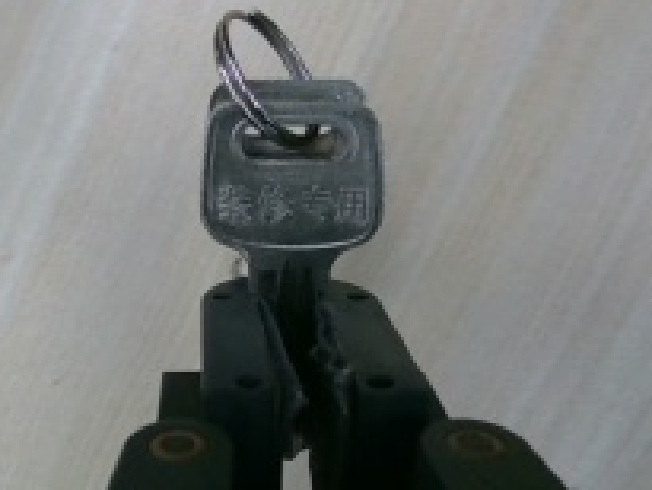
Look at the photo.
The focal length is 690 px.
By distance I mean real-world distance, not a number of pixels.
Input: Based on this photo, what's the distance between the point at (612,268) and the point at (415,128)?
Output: Roughly 2.1 inches
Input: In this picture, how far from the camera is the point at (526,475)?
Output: Roughly 2.7 inches
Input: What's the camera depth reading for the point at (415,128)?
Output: Roughly 6.1 inches
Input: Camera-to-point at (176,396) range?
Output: Roughly 3.4 inches
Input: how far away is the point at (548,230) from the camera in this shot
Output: Roughly 6.2 inches
